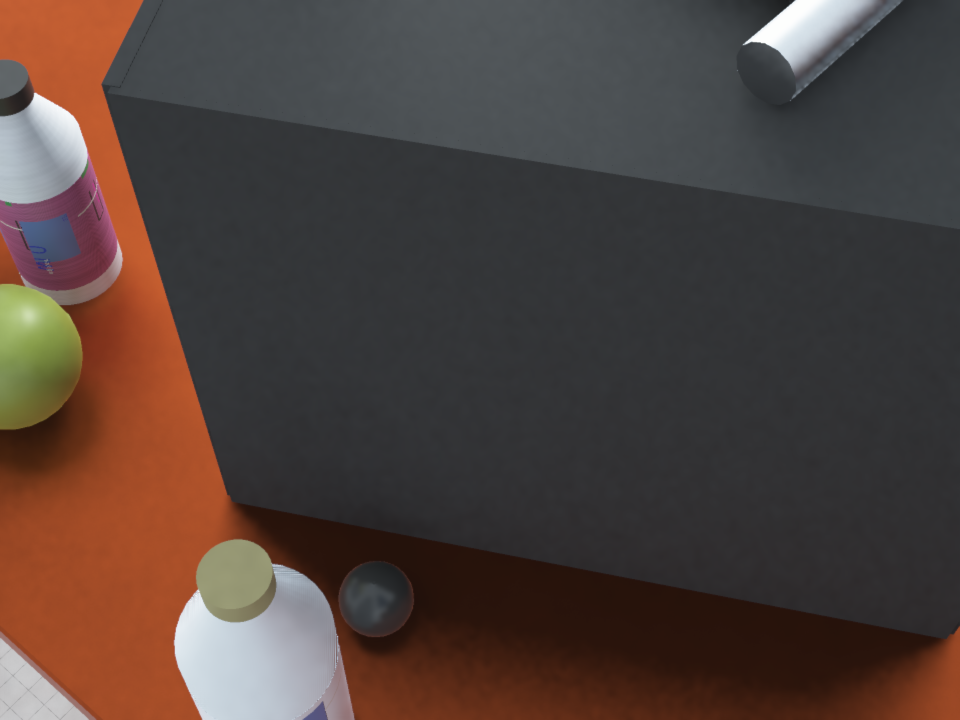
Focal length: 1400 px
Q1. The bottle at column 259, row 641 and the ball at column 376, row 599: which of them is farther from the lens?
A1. The ball, I'd say.

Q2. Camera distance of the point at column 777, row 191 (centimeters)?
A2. 50.2 centimeters, roughly.

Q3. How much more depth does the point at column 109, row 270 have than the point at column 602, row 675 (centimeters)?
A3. About 13.4 centimeters.

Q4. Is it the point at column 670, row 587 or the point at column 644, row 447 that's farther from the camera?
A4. The point at column 670, row 587 is the farther one.

